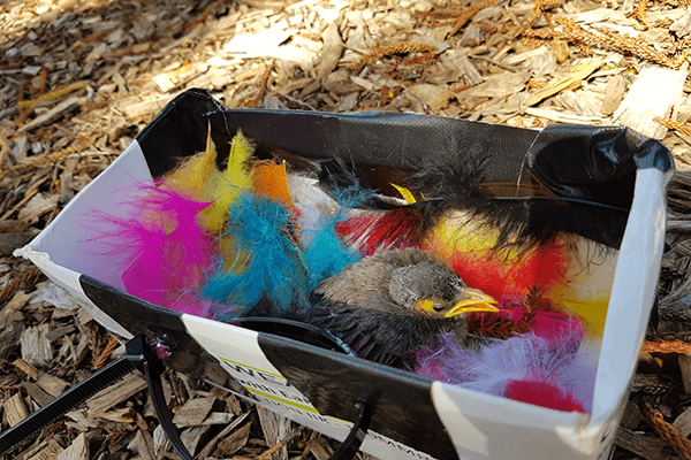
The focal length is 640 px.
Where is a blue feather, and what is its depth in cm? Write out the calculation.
Position in the image: (264, 258)
Opposite edges: (256, 304), (264, 198)
Size in pixels = sqrt((264 - 256)**2 + (304 - 198)**2) = 106 px
Physical size ~ 4.8 cm
Depth = focal length * physical size / size in pixels = 640 * 4.8 / 106 = 29.0 cm
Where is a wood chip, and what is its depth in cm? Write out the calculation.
Position in the image: (566, 81)
Opposite edges: (525, 105), (601, 60)
Size in pixels = sqrt((601 - 525)**2 + (105 - 60)**2) = 88 px
Physical size ~ 5.2 cm
Depth = focal length * physical size / size in pixels = 640 * 5.2 / 88 = 37.8 cm
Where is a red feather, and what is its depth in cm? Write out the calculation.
Position in the image: (511, 271)
Opposite edges: (434, 251), (567, 267)
Size in pixels = sqrt((567 - 434)**2 + (267 - 251)**2) = 134 px
Physical size ~ 5.8 cm
Depth = focal length * physical size / size in pixels = 640 * 5.8 / 134 = 27.7 cm
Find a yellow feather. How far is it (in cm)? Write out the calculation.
Position in the image: (214, 181)
Opposite edges: (199, 223), (242, 135)
Size in pixels = sqrt((242 - 199)**2 + (223 - 135)**2) = 98 px
Physical size ~ 4.8 cm
Depth = focal length * physical size / size in pixels = 640 * 4.8 / 98 = 31.3 cm
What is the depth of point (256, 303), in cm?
28.3
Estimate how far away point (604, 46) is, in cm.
38.2
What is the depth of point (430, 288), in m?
0.257
